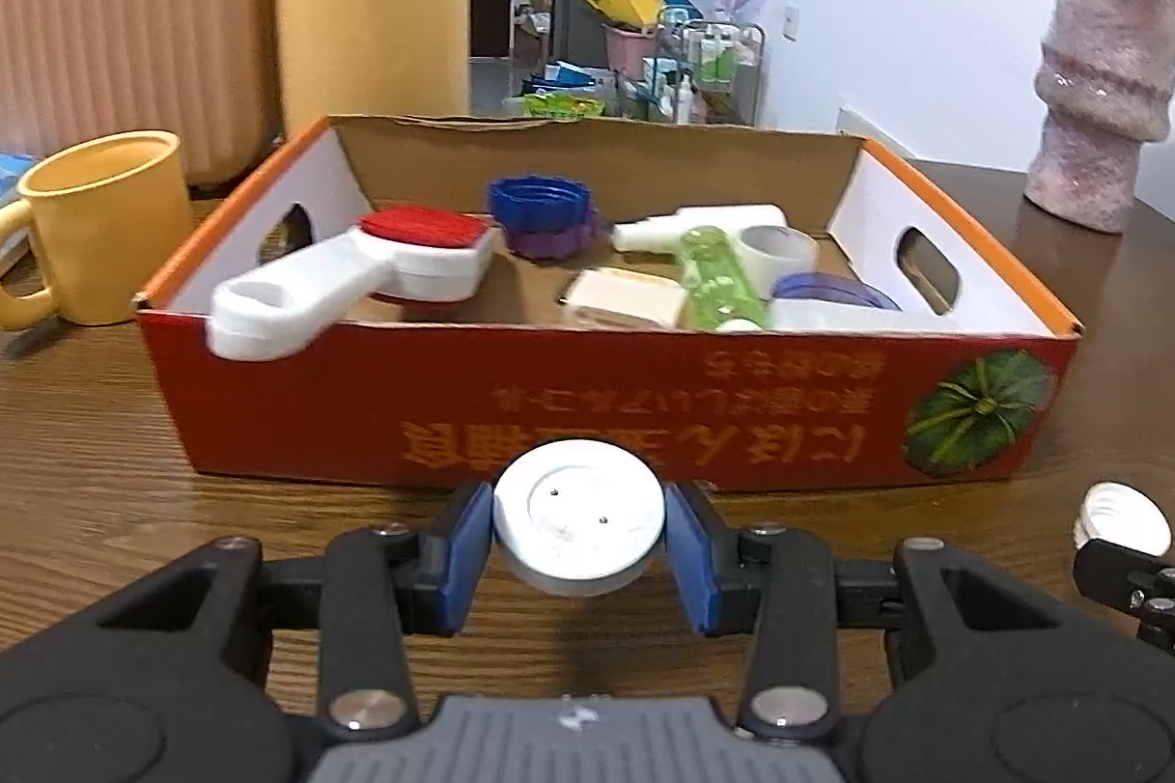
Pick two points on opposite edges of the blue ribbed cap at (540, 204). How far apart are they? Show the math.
Actual size ≈ 5.2 cm
Endpoints: (489, 204), (590, 204)
Size in the image = 590 - 489 = 101 px
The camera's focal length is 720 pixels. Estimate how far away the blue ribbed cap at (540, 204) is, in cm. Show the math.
Depth = focal length · actual size / size in the image = 720 · 5.2 / 101 = 37.1 cm
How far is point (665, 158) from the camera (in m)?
0.408
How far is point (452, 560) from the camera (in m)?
0.101
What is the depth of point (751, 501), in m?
0.243
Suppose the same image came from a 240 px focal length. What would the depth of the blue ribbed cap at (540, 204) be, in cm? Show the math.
Depth = focal length · actual size / size in the image = 240 · 5.2 / 101 = 12.4 cm
